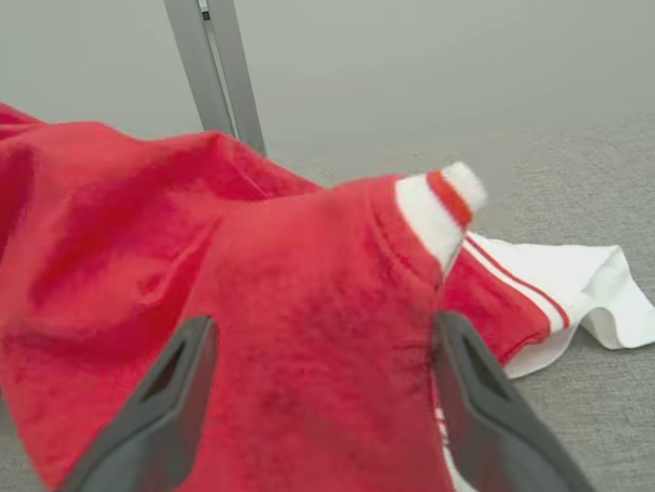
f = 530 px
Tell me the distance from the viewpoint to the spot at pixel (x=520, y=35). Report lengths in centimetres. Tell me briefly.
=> I'd estimate 63.4 cm.
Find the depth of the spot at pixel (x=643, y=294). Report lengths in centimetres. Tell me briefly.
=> 24.0 cm from the camera.
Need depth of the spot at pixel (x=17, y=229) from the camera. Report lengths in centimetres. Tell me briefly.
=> That's 16.9 cm.
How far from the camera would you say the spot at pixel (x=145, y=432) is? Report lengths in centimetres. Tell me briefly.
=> 7.7 cm or so.
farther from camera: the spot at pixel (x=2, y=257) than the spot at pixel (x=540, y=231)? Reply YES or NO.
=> NO
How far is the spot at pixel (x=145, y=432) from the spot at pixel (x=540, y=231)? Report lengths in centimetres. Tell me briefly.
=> Looks like 25.5 cm.
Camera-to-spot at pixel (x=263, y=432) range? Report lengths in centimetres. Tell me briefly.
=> Looks like 12.3 cm.
